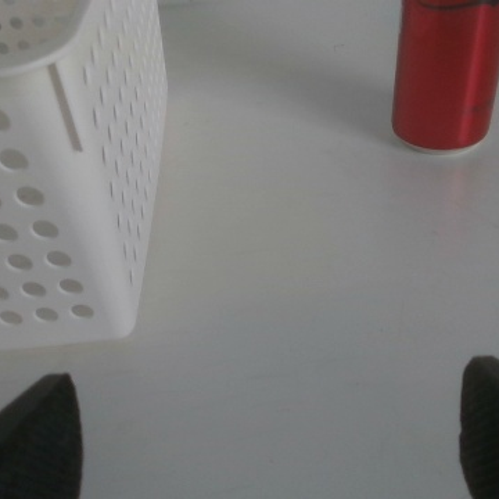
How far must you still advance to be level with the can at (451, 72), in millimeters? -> Roughly 242 mm ahead of the tips.
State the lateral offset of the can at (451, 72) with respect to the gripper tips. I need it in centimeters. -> Just about 9.9 cm to the right.
